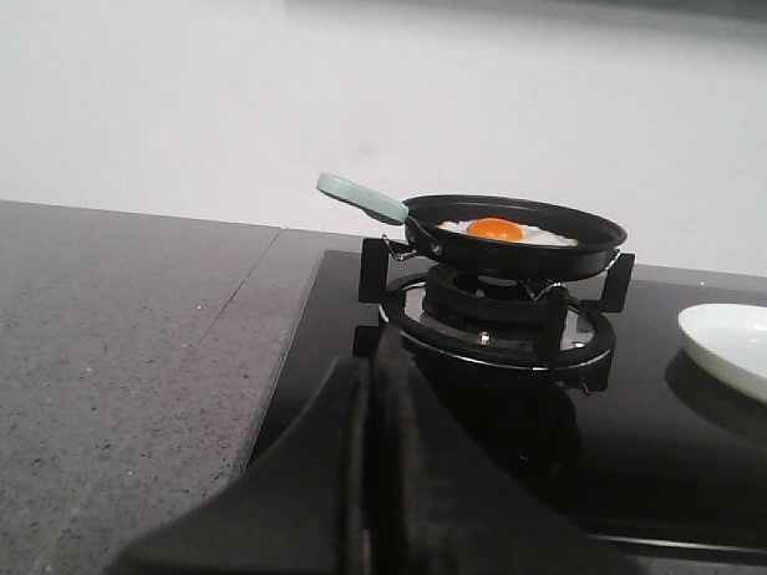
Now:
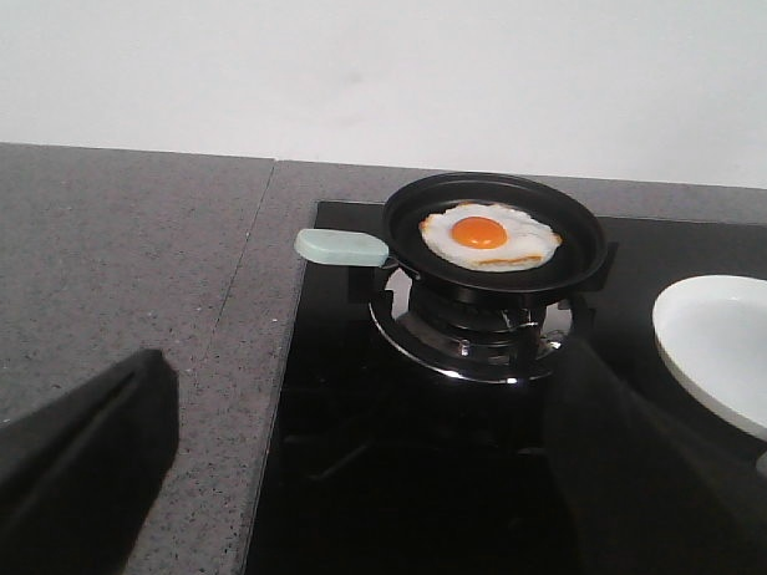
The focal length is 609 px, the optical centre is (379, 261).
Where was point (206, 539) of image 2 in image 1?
[193, 466]
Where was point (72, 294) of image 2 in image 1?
[65, 290]
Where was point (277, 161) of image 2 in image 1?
[284, 229]
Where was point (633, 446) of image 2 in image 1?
on the gripper
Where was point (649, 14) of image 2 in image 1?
[635, 101]
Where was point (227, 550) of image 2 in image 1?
[218, 476]
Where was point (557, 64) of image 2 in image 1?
[553, 144]
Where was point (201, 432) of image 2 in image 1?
[194, 388]
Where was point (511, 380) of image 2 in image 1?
[536, 368]
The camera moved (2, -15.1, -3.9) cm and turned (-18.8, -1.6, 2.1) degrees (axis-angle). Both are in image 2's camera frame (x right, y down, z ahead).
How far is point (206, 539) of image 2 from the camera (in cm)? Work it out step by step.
Same point in image 1: (193, 466)
Lens distortion: small
With the camera's turn undone = (193, 466) rotated by (18.8, 1.6, -2.1) degrees = (225, 264)
Parallax in y = 264 − 539 = -275 px
Pixels from centre = 264 − 261 = 3 px
Depth = (focal length × move down − pixels from centre × move ahead) ÷ parallax = (609 × (-15.1) − 3 × (-3.9)) ÷ (-275) = (-9195.9 − (-11.7)) ÷ (-275) = -9184.2 ÷ (-275) = 33.4 cm
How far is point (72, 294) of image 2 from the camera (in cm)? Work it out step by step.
Same point in image 1: (65, 290)
Lens distortion: small
With the camera's turn undone = (65, 290) rotated by (18.8, 1.6, -2.1) degrees = (73, 98)
Parallax in y = 98 − 294 = -196 px
Pixels from centre = 98 − 261 = -163 px
Depth = (focal length × move down − pixels from centre × move ahead) ÷ parallax = (609 × (-15.1) − (-163) × (-3.9)) ÷ (-196) = (-9195.9 − 635.7) ÷ (-196) = -9831.6 ÷ (-196) = 50.2 cm
